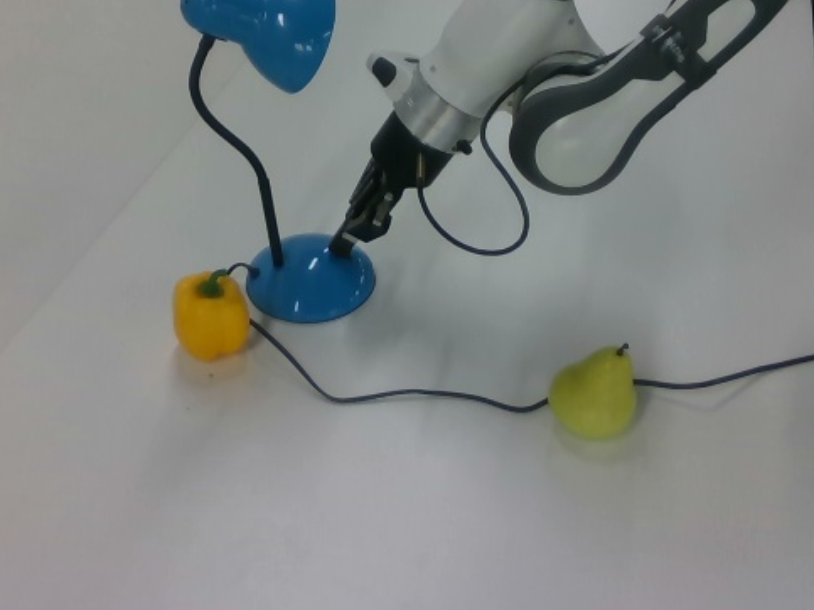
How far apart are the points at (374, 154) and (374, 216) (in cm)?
6.1
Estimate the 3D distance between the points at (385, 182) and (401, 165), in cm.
2.9
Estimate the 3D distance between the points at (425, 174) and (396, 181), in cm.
2.8
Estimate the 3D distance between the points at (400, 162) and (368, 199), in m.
0.06
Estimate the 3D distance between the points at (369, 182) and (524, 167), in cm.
18.5
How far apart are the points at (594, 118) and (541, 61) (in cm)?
11.0
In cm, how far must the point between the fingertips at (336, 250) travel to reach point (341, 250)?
1.7
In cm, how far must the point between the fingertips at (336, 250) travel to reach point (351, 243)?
3.0
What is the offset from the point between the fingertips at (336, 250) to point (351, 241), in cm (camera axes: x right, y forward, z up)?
1.6, -2.6, 1.0
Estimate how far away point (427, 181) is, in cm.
100.1
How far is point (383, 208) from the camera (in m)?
1.00
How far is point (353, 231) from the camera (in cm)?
102.7
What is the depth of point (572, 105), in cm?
84.6
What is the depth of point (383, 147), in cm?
99.1
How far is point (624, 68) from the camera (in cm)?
83.0
